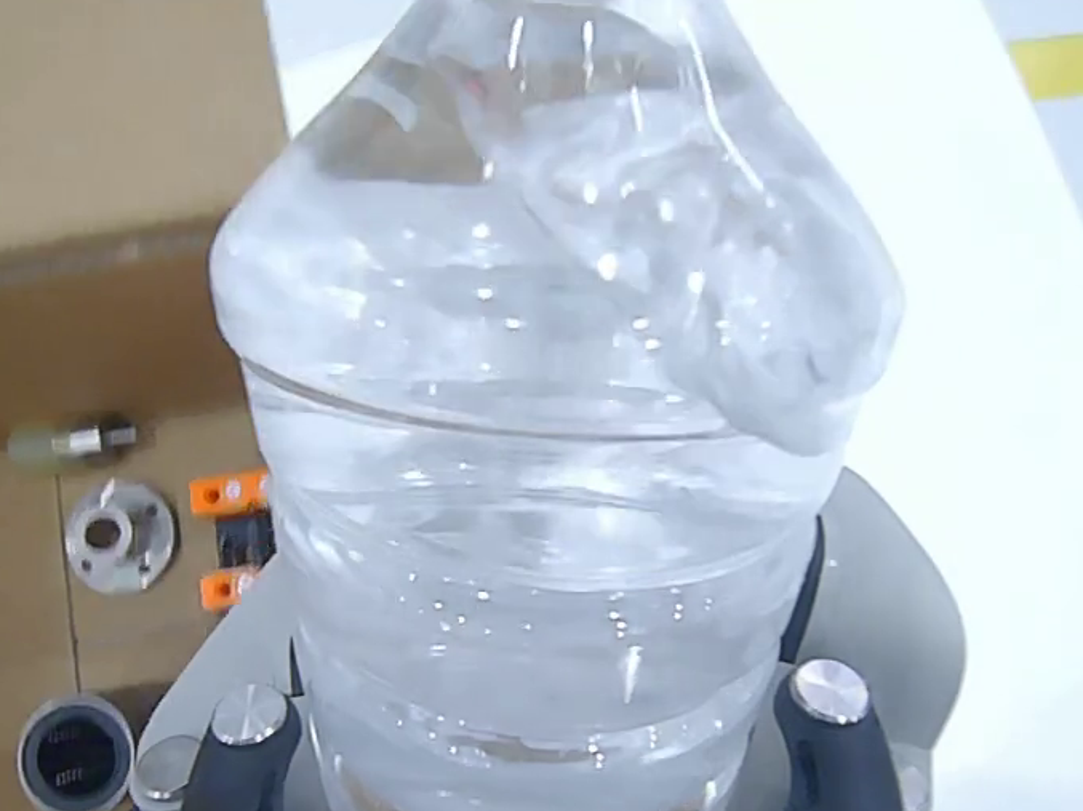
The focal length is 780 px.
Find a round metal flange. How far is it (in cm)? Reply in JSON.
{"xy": [119, 541], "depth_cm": 39.6}
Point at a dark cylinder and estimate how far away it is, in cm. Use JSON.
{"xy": [72, 762], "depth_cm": 35.3}
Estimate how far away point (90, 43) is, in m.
0.234
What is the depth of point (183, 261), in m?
0.254
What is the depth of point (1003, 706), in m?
0.396
